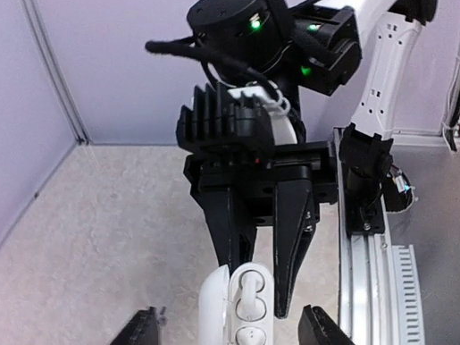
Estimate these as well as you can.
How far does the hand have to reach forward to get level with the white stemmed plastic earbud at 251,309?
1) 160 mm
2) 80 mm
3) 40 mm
3
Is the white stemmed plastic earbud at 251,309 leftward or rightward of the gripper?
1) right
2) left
1
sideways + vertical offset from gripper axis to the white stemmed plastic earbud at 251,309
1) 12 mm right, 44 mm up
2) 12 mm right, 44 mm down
2
